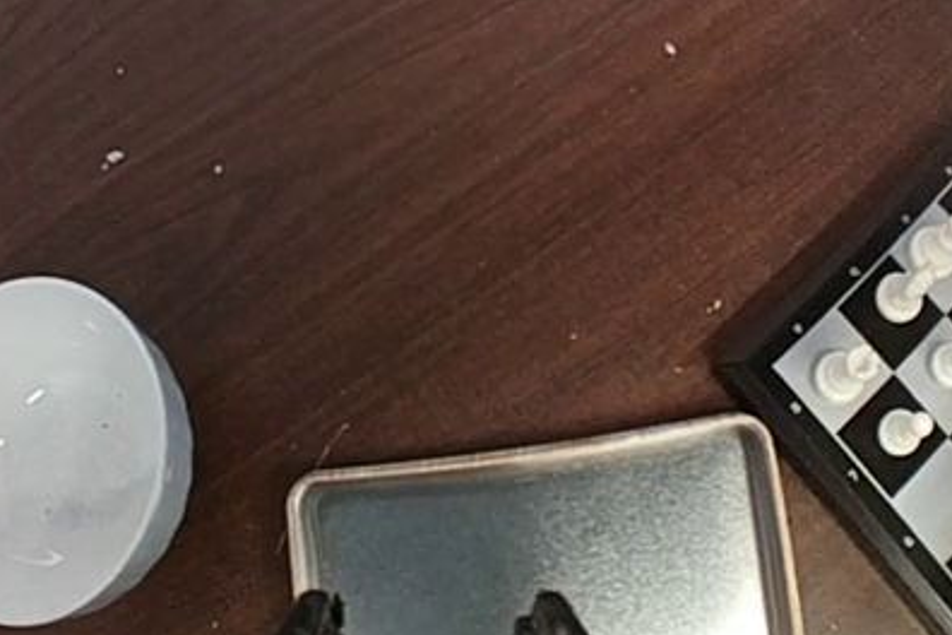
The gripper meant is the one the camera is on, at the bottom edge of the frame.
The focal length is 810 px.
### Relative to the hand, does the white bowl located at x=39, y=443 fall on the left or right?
left

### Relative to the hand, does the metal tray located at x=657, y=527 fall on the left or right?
right

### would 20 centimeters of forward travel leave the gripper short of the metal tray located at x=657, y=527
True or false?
false

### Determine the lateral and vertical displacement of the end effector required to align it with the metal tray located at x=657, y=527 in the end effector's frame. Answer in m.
0.079 meters right, 0.119 meters down

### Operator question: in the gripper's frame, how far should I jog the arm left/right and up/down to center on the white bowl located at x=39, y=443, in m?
0.148 meters left, 0.108 meters down

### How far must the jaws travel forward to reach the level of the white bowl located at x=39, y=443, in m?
about 0.150 meters

